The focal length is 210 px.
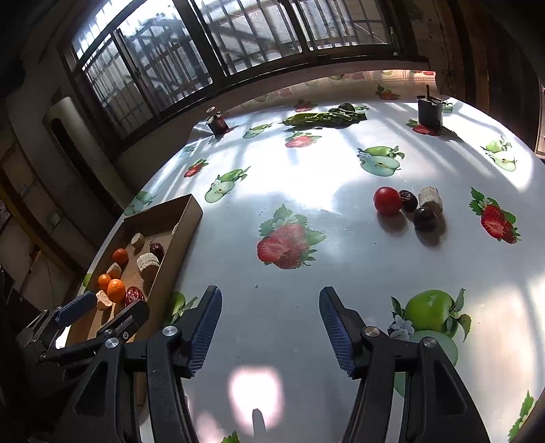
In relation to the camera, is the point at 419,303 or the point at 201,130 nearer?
the point at 419,303

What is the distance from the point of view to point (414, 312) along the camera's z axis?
12.8 centimetres

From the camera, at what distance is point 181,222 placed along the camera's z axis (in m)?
0.26

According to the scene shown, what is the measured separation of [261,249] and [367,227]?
0.380ft

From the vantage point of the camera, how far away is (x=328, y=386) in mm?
118

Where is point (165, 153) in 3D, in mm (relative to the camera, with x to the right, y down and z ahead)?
(-860, -677, 1484)

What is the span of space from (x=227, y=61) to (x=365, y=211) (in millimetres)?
1483

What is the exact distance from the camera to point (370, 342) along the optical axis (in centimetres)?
6.6

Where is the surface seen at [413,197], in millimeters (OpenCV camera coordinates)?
(154, -40, 182)

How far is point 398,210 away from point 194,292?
23.5 cm

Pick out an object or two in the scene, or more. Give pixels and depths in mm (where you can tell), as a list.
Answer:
- small dark jar (217, 123): 611 mm
- fruit-print cloth (290, 191): 280 mm
- red tomato (387, 200): 182 mm
- dark cup (430, 110)
- beige chunk (431, 199): 161 mm

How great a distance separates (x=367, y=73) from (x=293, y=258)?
0.62m

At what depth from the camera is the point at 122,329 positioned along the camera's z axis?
0.334 feet

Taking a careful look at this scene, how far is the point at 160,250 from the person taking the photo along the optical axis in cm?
27.2

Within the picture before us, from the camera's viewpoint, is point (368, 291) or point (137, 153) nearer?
point (368, 291)

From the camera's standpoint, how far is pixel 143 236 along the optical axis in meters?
0.34

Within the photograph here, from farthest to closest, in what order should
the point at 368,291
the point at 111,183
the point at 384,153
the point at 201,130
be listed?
the point at 111,183, the point at 201,130, the point at 384,153, the point at 368,291

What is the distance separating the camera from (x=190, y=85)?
118.8 centimetres
